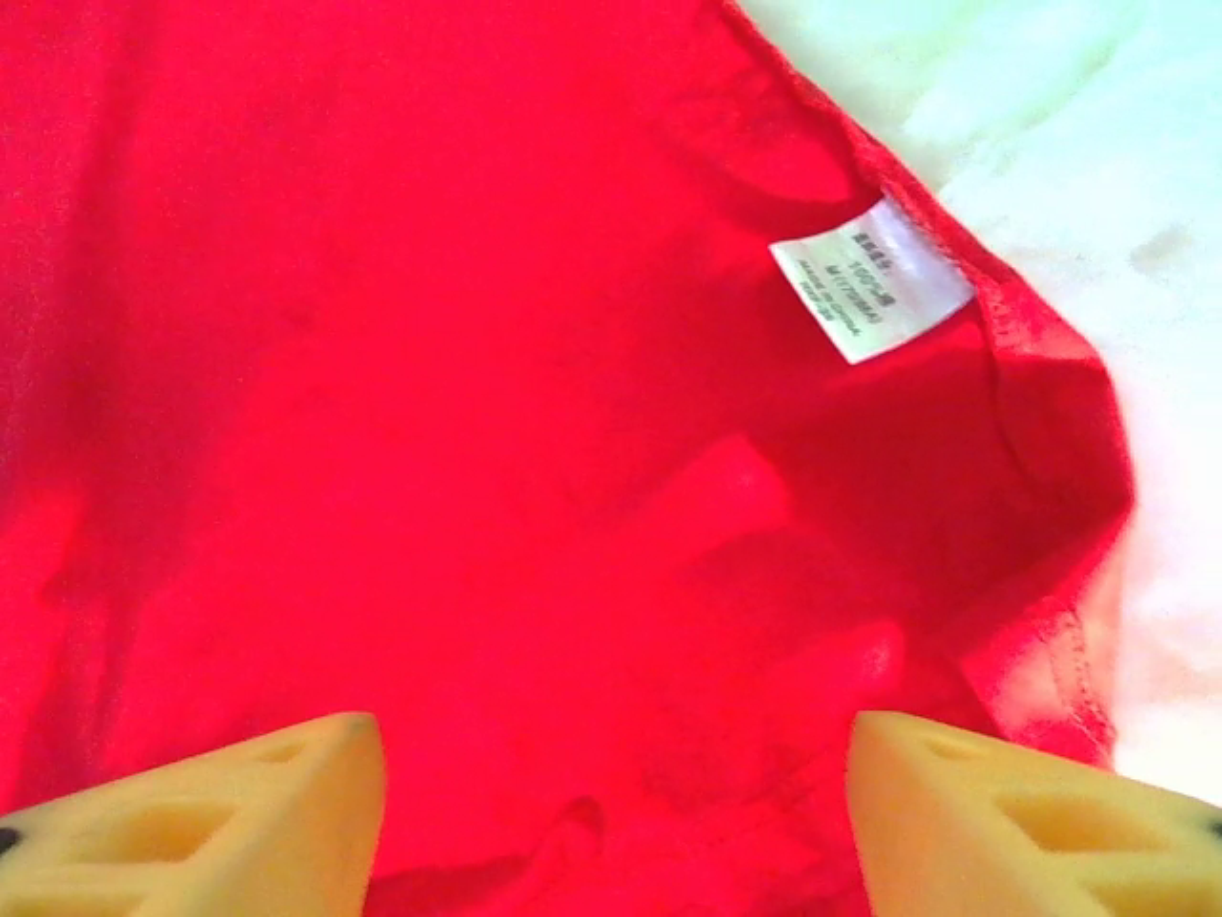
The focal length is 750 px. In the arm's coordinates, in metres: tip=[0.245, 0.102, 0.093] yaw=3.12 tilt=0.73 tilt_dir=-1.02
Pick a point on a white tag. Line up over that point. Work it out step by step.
White tag: pixel (869, 274)
Spot straight below the gripper: (774, 675)
Error right in the image ~ 0.026 m
Error up in the image ~ 0.085 m
Image right, in the arm's axes = (cos(yaw), sin(yaw)) = (cos(3.12), sin(3.12)) = (-1.000, 0.022)
Image up, in the arm's axes = (-sin(yaw), cos(yaw)) = (-0.022, -1.000)
Move = error right * image right + error up * image up = 0.026 * (-1.000, 0.022) + 0.085 * (-0.022, -1.000) = (-0.028, -0.084) m
New position = tip + move = (0.245, 0.102) + (-0.028, -0.084) = (0.217, 0.018) m
Length of the move = sqrt((-0.028)**2 + (-0.084)**2) = 0.089 m
Already lined up (within 0.02 m)? 0.089 >= 0.02, so no
